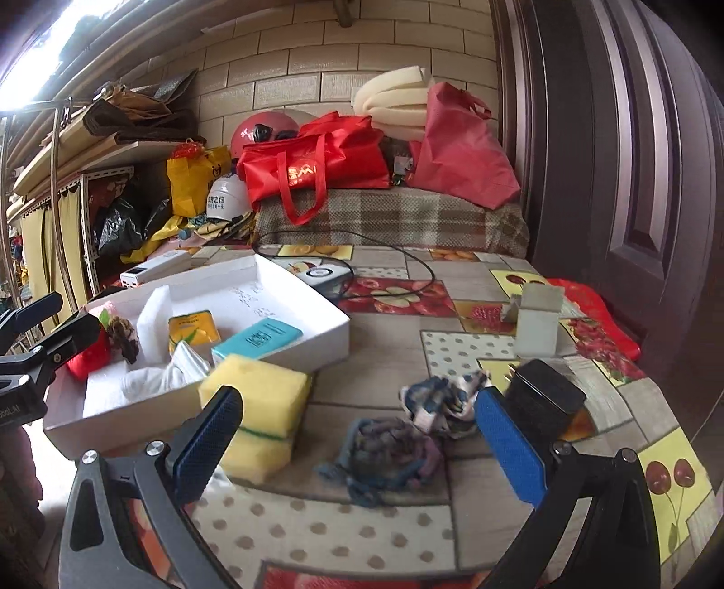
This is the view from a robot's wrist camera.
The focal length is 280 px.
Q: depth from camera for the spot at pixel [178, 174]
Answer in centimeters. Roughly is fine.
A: 69 cm.
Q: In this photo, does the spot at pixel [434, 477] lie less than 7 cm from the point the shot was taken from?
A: No.
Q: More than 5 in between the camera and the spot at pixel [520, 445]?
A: No.
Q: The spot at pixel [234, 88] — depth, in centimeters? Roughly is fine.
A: 79 cm.
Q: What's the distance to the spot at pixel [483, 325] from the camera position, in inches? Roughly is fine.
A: 13 in.
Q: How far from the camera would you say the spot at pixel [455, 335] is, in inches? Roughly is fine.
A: 12 in.
